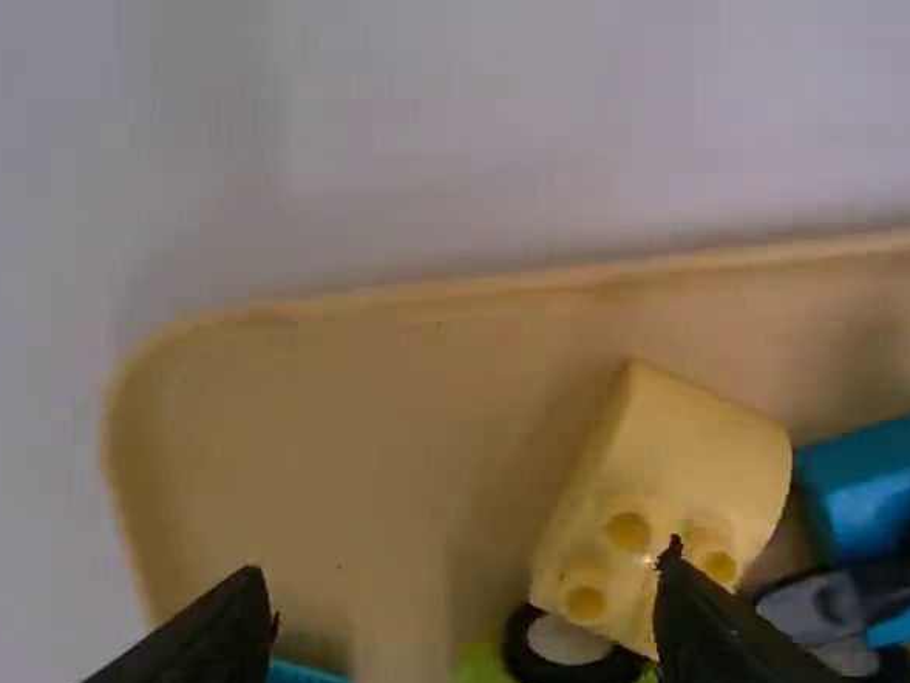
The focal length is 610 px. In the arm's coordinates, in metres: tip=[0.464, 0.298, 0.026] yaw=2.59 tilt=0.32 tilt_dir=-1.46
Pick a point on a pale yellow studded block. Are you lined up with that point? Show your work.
Pale yellow studded block: pixel (685, 462)
Where the gripper would land: (499, 493)
Offset right in the image ≈ 0.037 m
Offset up in the image ≈ 0.014 m
Image right, in the arm's axes = (cos(yaw), sin(yaw)) = (cos(2.59), sin(2.59)) = (-0.852, 0.524)
Image up, in the arm's axes = (-sin(yaw), cos(yaw)) = (-0.524, -0.852)
Move = offset right × image right + offset up × image up = 0.037 × (-0.852, 0.524) + 0.014 × (-0.524, -0.852) = (-0.039, 0.007) m
Target = tip + move = (0.464, 0.298) + (-0.039, 0.007) = (0.425, 0.305) m
Distance to move = √((-0.039)² + 0.007²) = 0.040 m
Lined up (within 0.02 m)? 0.040 ≥ 0.02, so no
